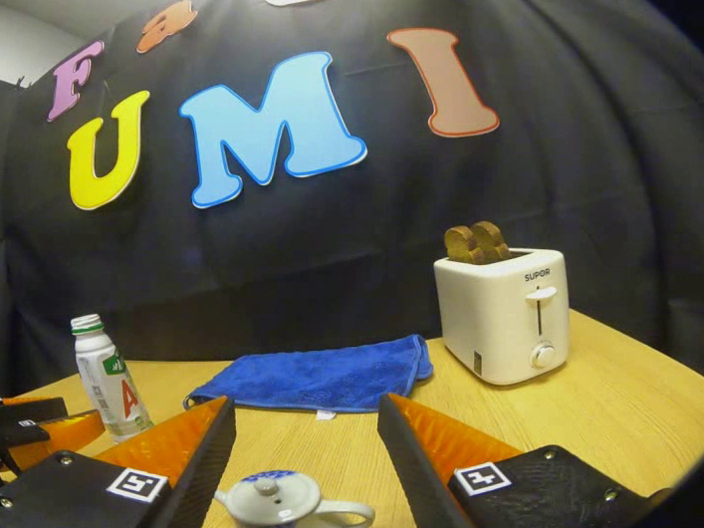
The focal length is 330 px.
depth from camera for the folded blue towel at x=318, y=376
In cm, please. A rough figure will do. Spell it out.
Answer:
Forty-three centimetres
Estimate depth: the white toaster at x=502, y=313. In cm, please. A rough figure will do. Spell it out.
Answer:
Thirty-two centimetres
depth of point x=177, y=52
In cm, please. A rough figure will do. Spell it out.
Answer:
Fifty-four centimetres
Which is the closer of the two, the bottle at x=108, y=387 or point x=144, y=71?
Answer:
The bottle at x=108, y=387
